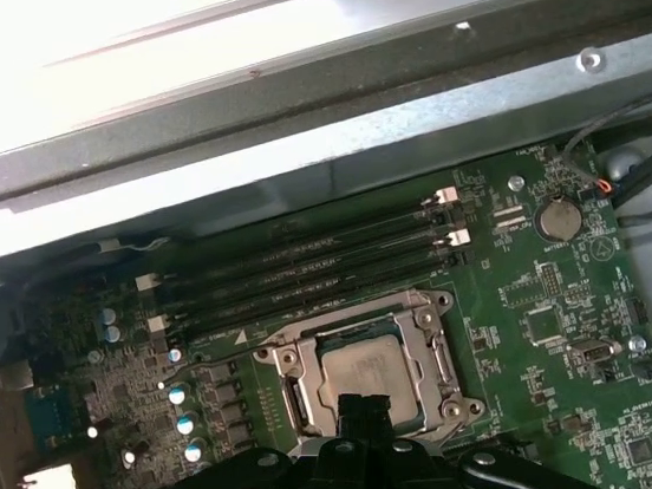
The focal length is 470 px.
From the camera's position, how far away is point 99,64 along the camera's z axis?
0.863ft

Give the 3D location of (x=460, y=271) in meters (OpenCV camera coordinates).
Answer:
(0.067, 0.013, 0.235)

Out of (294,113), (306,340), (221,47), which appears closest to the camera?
(294,113)

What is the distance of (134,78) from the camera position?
0.861 feet

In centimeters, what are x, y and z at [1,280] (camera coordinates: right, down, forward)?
(-12.8, 1.4, 18.5)

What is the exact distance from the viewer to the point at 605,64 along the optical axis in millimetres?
87

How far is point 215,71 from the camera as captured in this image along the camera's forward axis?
10.30 inches

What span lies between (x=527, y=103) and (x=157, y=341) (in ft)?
0.624

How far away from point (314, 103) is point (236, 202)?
0.120 meters

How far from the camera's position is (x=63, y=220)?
88 mm

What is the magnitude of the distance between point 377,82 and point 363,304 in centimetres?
15.9

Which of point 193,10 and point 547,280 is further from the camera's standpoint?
point 193,10

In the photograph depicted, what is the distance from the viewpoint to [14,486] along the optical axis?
0.207m

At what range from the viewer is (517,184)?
233 mm

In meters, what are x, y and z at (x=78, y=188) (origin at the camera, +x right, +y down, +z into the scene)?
(-0.047, -0.011, 0.088)

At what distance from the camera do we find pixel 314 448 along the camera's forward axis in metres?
0.119

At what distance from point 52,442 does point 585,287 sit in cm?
27.3

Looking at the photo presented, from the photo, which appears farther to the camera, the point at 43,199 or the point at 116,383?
the point at 116,383

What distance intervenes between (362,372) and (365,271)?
0.049 meters

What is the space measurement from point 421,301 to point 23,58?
0.850ft

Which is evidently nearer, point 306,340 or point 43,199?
point 43,199

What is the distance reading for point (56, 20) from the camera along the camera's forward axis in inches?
10.40

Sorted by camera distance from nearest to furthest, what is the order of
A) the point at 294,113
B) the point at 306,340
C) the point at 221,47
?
the point at 294,113
the point at 306,340
the point at 221,47
